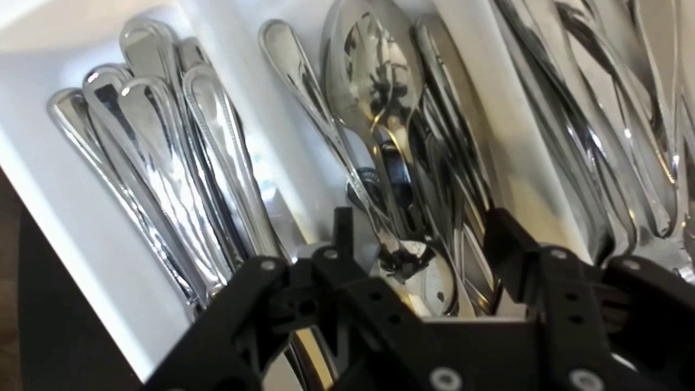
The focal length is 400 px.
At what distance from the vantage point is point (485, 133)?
0.568 feet

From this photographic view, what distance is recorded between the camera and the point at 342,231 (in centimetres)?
14.2

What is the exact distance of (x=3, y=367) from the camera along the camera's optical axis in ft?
3.54

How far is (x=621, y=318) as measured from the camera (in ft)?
0.38

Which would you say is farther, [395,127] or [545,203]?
[395,127]

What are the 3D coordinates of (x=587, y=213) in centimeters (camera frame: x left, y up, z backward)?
(-11.1, -0.8, -18.6)

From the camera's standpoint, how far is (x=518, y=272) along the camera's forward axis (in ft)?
0.45

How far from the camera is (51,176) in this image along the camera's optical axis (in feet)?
0.55

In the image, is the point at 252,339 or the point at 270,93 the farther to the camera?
the point at 270,93

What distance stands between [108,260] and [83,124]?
64mm

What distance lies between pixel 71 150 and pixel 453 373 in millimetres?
191

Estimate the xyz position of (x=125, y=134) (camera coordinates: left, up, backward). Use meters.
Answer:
(0.103, 0.028, -0.184)

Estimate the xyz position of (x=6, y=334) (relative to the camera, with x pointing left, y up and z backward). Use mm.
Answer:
(983, -395, -1141)

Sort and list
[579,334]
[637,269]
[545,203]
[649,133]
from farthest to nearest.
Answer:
[649,133], [545,203], [637,269], [579,334]

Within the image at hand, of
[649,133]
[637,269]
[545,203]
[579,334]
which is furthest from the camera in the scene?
[649,133]

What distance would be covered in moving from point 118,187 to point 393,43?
0.14 m

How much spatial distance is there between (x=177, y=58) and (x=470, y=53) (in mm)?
128

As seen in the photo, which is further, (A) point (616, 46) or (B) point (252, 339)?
(A) point (616, 46)

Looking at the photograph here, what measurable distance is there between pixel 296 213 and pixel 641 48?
0.16 metres

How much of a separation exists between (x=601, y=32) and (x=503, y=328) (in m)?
0.15

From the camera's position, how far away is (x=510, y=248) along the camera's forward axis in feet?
0.47

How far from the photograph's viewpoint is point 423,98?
0.17 m

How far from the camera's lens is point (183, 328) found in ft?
0.65
